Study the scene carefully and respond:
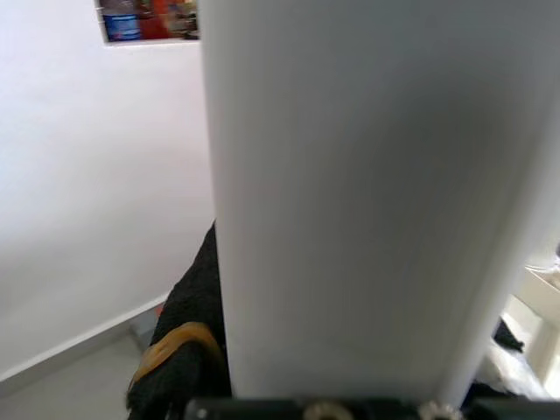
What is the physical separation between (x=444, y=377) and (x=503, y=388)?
1.2 cm

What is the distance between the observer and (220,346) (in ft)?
0.232

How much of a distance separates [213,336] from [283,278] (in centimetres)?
2.4

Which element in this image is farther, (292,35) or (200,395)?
(200,395)

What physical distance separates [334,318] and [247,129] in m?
0.033

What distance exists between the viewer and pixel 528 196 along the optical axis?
1.94 inches

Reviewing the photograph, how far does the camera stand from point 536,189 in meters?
0.050

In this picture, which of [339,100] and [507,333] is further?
[507,333]

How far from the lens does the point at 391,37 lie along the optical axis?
0.038 meters

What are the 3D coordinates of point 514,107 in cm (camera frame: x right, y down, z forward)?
(2.9, -1.2, 4.2)

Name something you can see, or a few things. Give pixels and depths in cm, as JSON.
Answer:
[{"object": "leg", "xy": [367, 193], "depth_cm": 4.6}]

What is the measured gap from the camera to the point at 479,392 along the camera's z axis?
0.065 metres

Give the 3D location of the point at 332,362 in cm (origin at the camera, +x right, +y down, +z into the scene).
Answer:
(0.9, 2.7, 6.0)

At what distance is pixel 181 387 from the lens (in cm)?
6.3

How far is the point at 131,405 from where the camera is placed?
0.064 metres

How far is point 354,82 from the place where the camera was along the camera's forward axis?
4.3cm
